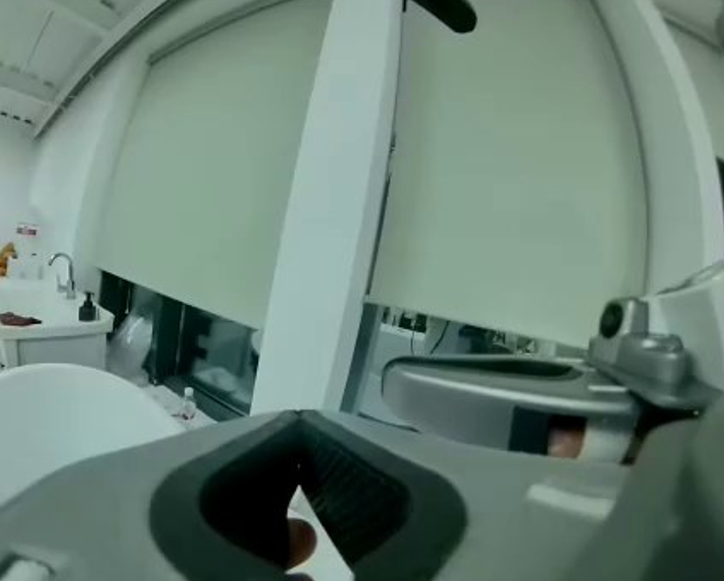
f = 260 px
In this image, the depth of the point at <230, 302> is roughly 872 millimeters.
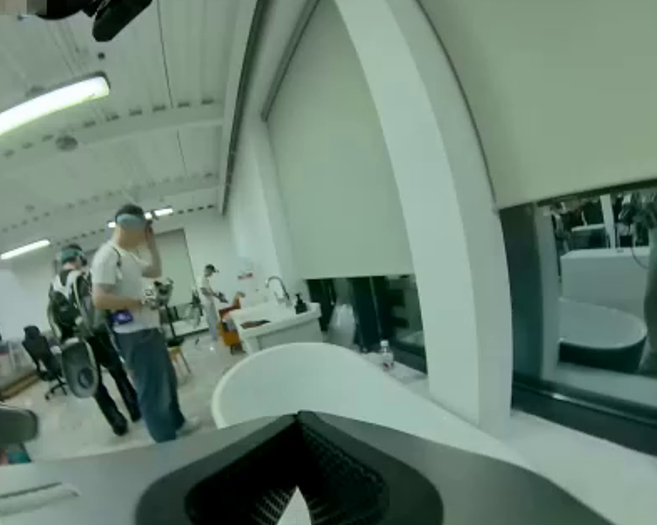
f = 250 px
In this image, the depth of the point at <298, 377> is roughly 1201 millimeters.
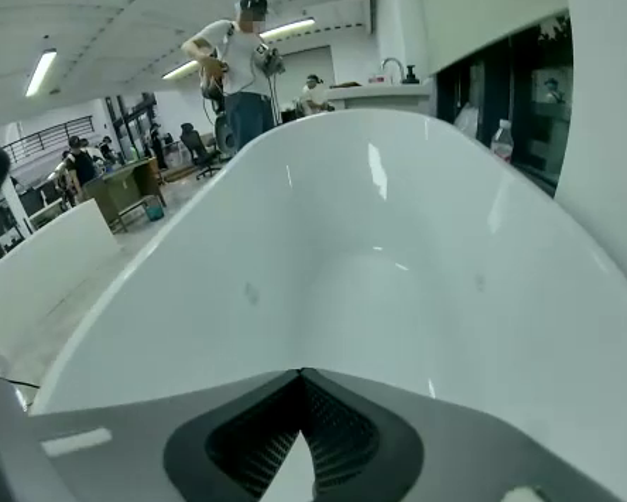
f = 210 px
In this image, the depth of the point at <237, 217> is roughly 509 millimeters.
